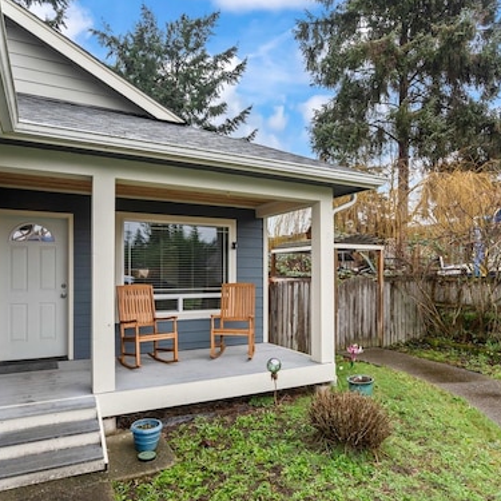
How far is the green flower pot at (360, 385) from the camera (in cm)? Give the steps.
Endpoints: (348, 385), (374, 385)
Real size ≈ 29.2 cm
Apparent size = 374 - 348 = 26 px
Focal length ≈ 380 px
Distance from the camera = focal length × real size / apparent size = 380 × 29.2 / 26 = 426.8 cm
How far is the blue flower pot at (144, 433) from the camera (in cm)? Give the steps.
Endpoints: (146, 417), (146, 451)
Real size ≈ 26.9 cm
Apparent size = 451 - 417 = 34 px
Distance from the camera = focal length × real size / apparent size = 380 × 26.9 / 34 = 300.6 cm
